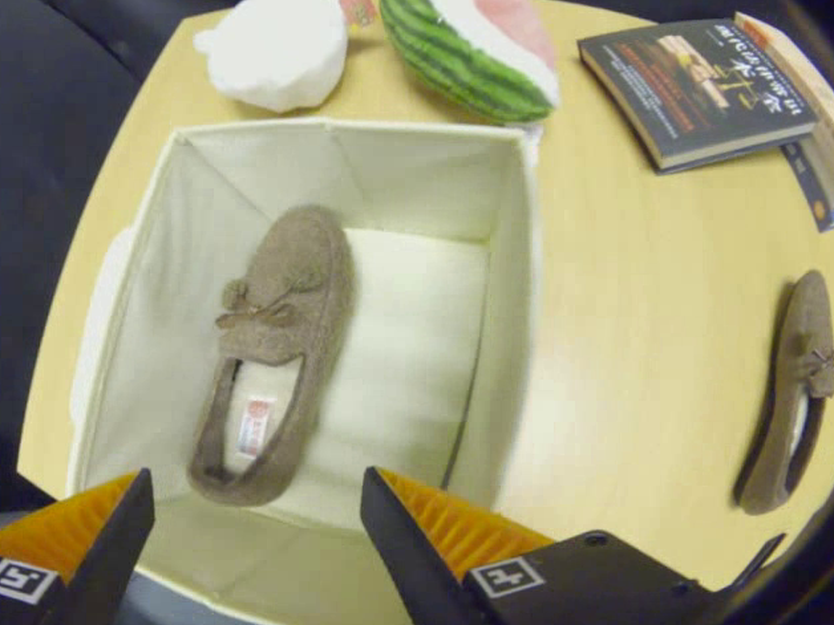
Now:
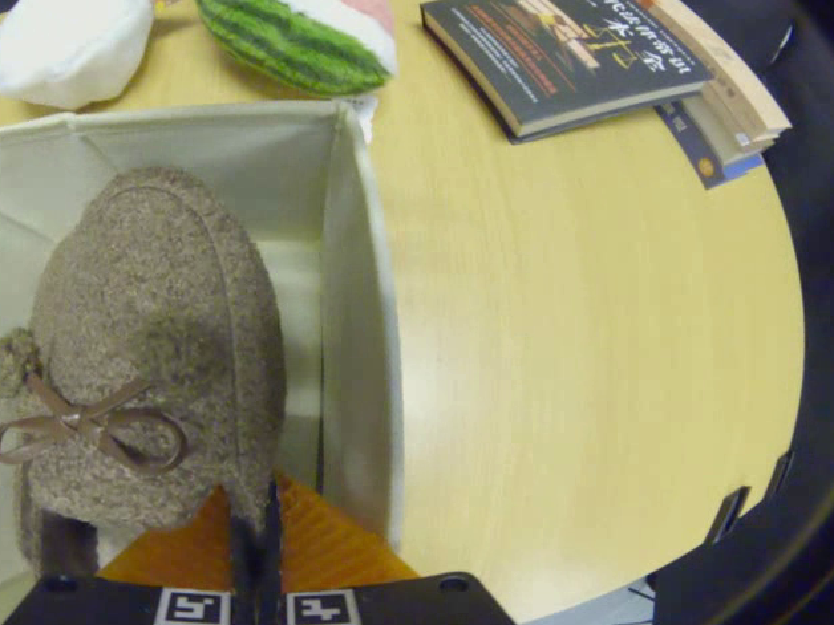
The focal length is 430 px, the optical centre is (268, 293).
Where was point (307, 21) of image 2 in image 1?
[486, 58]
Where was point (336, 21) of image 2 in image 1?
[510, 59]
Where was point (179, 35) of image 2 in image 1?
[369, 54]
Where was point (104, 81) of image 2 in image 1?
[311, 91]
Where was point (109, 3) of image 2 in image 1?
[318, 25]
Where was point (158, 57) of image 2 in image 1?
[353, 73]
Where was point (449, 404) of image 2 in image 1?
[574, 400]
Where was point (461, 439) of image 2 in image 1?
[577, 434]
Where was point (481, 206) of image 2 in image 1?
[625, 230]
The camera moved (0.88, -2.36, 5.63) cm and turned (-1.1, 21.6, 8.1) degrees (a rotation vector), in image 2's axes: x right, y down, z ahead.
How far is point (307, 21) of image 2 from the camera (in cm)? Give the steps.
In image 1: (486, 58)
Lens distortion: too large to triangulate
Depth by eye ≈ 21.4 cm
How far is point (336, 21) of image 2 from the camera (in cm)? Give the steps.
In image 1: (510, 59)
Lens distortion: too large to triangulate
Depth by eye ≈ 21.4 cm
